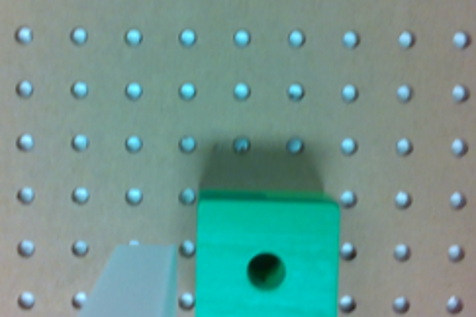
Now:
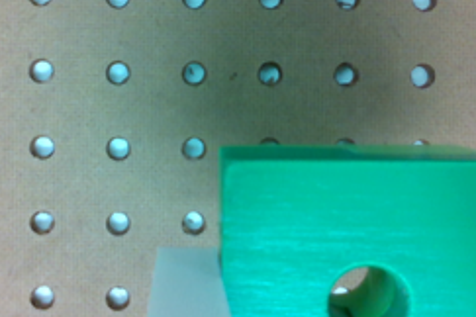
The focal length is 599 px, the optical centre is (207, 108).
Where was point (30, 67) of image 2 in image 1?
[72, 140]
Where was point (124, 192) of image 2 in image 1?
[138, 228]
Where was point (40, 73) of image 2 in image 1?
[78, 144]
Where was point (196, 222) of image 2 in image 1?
[189, 249]
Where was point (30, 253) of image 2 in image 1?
[71, 271]
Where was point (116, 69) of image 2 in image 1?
[132, 141]
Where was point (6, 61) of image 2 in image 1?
[55, 136]
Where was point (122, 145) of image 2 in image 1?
[136, 195]
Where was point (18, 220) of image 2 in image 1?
[63, 248]
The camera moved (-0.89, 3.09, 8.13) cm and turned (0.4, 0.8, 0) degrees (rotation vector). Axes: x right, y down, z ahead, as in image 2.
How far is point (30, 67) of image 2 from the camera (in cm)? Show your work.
In image 1: (72, 140)
Lens distortion: small
Without the rotation = (72, 140) rotated by (-0.4, -0.8, 0) degrees = (63, 144)
Shift in y = 144 − 67 = 77 px
Pixels from centre = 144 − 108 = 36 px
Depth = (focal length × move down − pixels from centre × move ahead) ÷ shift = (599 × 3.09 − 36 × 8.13) ÷ 77 = (1850.91 − 292.68) ÷ 77 = 1558.23 ÷ 77 = 20.2 cm
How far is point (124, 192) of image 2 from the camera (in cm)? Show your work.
In image 1: (138, 228)
Lens distortion: small
Without the rotation = (138, 228) rotated by (-0.4, -0.8, 0) degrees = (129, 233)
Shift in y = 233 − 192 = 41 px
Pixels from centre = 233 − 108 = 125 px
Depth = (focal length × move down − pixels from centre × move ahead) ÷ shift = (599 × 3.09 − 125 × 8.13) ÷ 41 = (1850.91 − 1016.25) ÷ 41 = 834.66 ÷ 41 = 20.4 cm
